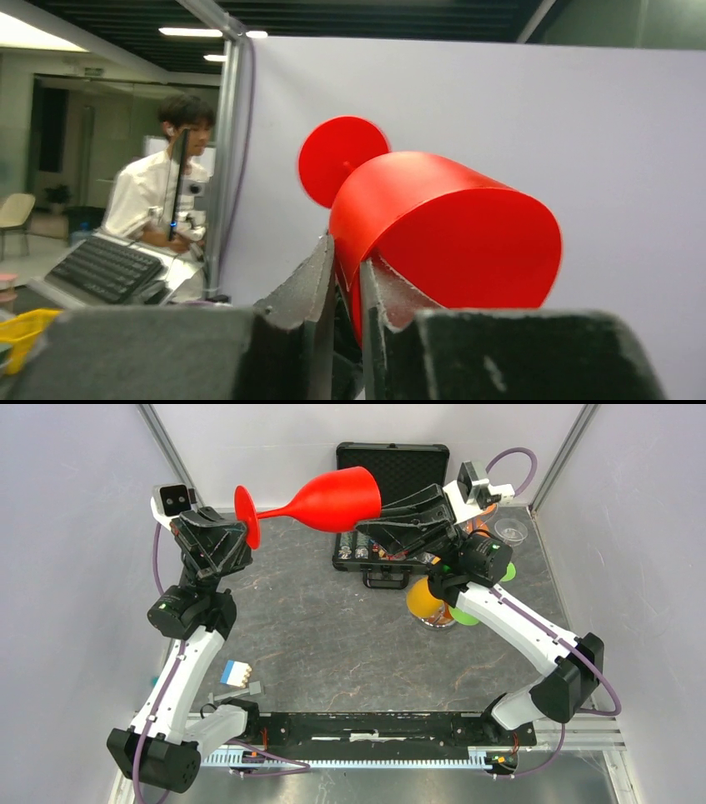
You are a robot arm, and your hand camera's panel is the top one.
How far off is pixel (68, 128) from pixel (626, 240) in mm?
Approx. 5734 mm

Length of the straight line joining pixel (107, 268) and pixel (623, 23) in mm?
Approx. 2162 mm

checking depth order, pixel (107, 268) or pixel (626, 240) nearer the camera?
Pixel (626, 240)

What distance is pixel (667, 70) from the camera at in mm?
Approx. 619 mm

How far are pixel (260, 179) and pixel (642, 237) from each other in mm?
Approx. 742 mm

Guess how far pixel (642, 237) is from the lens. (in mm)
Approx. 639 mm

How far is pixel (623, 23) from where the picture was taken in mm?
Approx. 1604 mm

